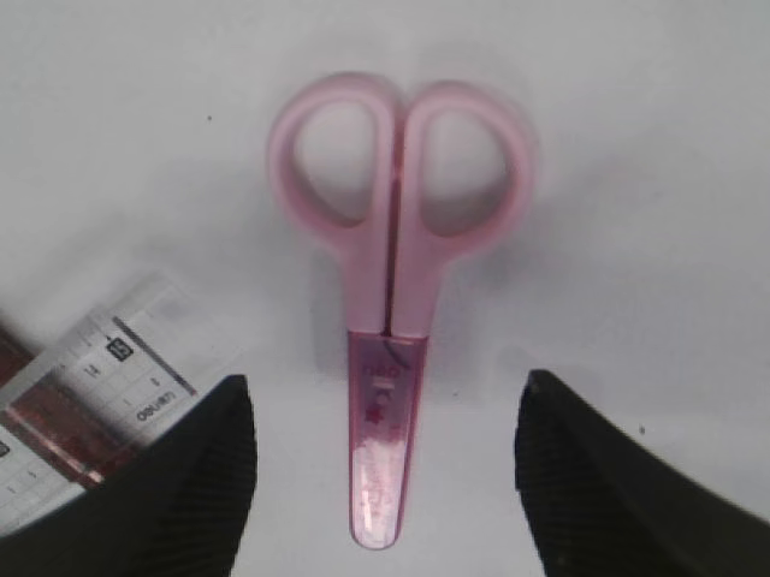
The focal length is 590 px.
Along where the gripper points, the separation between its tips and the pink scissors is 0.8in.
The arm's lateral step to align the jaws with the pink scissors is 0.1in right.
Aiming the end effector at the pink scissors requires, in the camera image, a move up.
